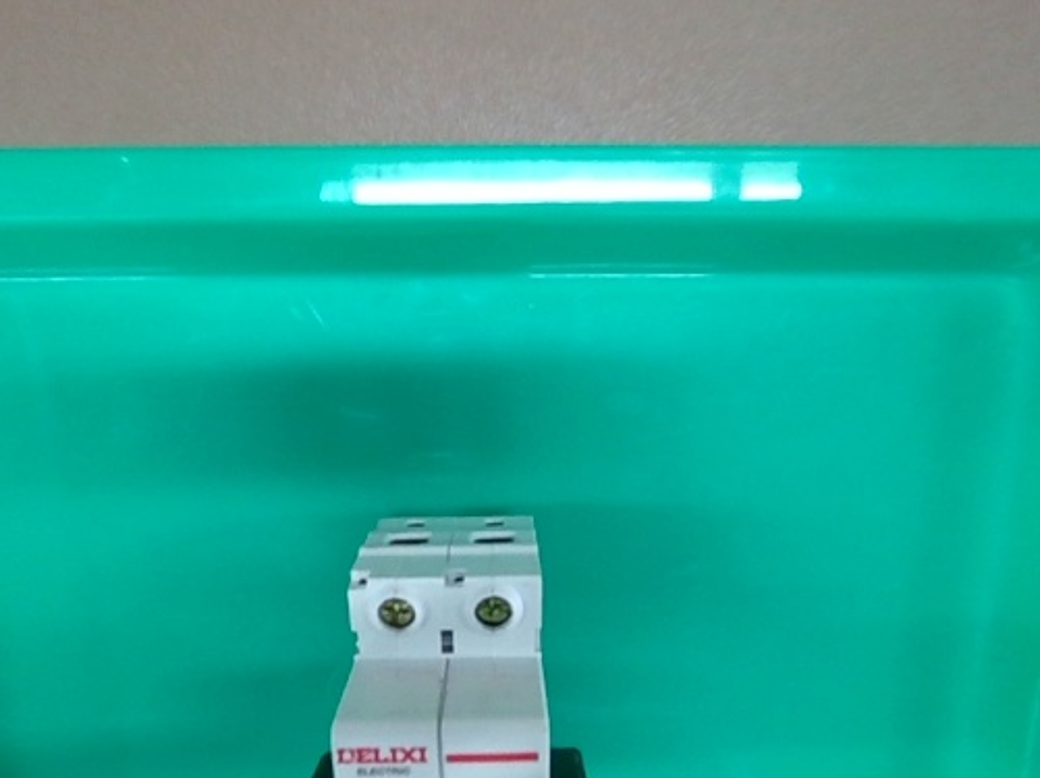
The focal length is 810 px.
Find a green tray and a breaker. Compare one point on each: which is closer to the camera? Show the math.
Green tray: at (814, 409), depth ≈ 19.9 cm
Breaker: at (441, 731), depth ≈ 13.0 cm
Depths: 13.0 < 19.9
Closer: breaker
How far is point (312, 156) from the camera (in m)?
0.156
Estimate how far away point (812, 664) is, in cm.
21.6
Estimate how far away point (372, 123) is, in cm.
18.4
